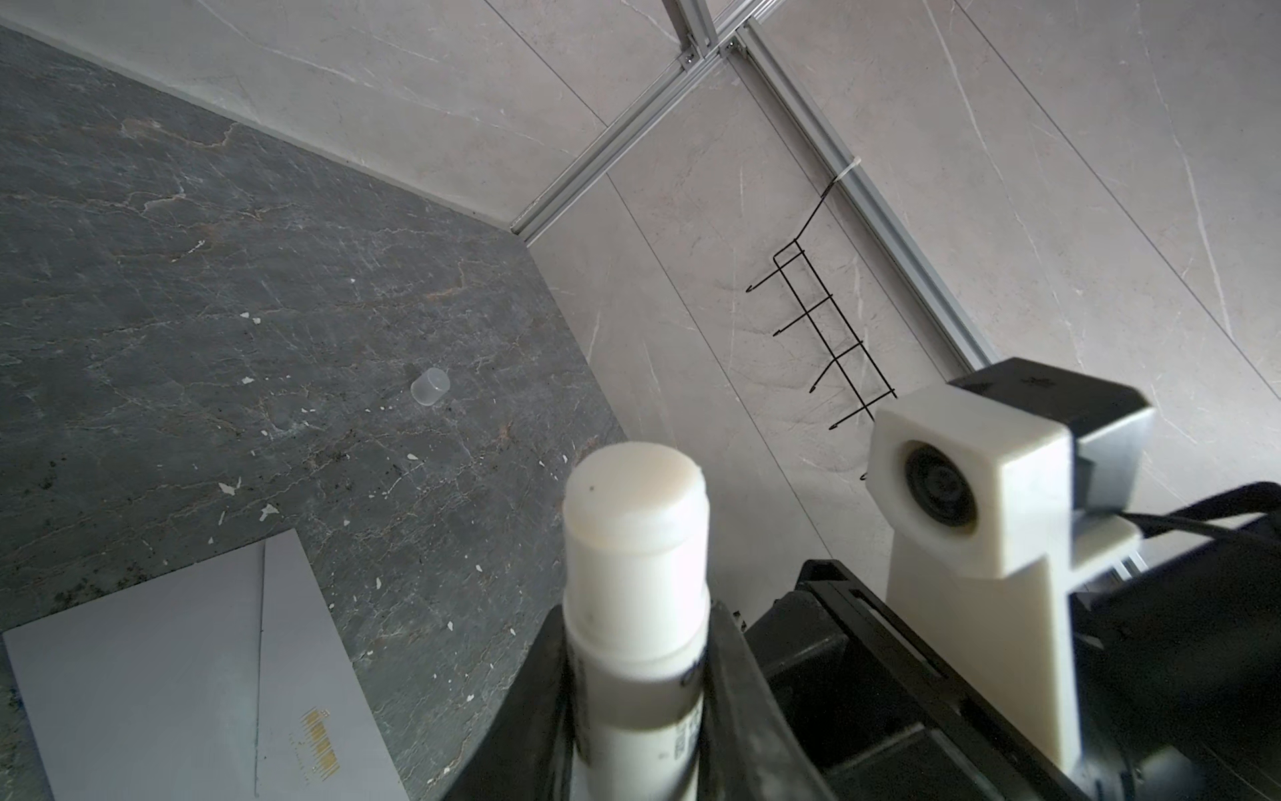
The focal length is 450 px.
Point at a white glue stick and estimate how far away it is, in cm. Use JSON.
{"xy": [638, 602], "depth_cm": 6.4}
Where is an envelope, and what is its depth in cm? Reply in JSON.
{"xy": [189, 685], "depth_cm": 21.5}
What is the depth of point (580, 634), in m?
0.069
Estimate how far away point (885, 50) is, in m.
0.619
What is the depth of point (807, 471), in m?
0.680
